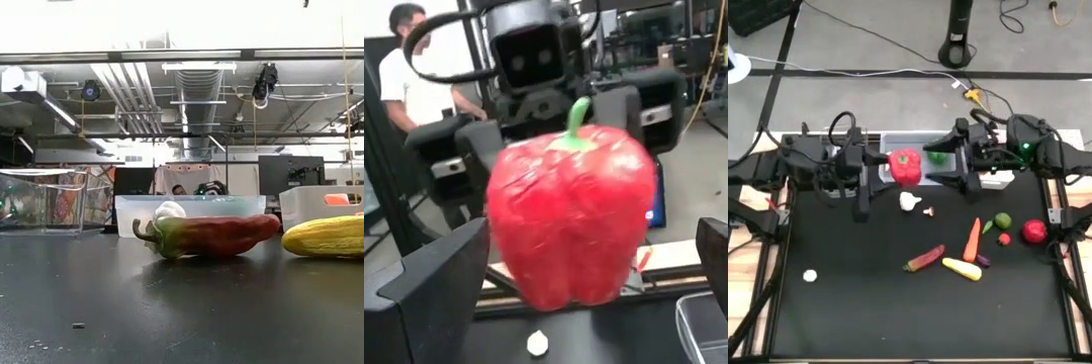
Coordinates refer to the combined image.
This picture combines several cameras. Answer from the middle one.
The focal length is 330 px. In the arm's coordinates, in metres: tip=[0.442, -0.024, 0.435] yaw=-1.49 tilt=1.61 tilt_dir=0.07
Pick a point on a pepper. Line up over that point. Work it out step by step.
Pepper: pixel (571, 218)
Spot straight below the gripper: (602, 237)
Error right in the picture ≈ -0.010 m
Error up in the picture ≈ 0.001 m
Picture right, in the arm's axes = (cos(yaw), sin(yaw)) = (cos(-1.49), sin(-1.49)) = (0.081, -0.997)
Picture up, in the arm's axes = (-sin(yaw), cos(yaw)) = (0.997, 0.081)
Move = error right × picture right + error up × picture up = -0.010 × (0.081, -0.997) + 0.001 × (0.997, 0.081) = (0.000, 0.010) m
New position = tip + move = (0.442, -0.024) + (0.000, 0.010) = (0.442, -0.014) m
Length of the move = √(0.000² + 0.010²) = 0.010 m
Lined up before the move (within 0.02 m)? 0.010 < 0.02, so yes
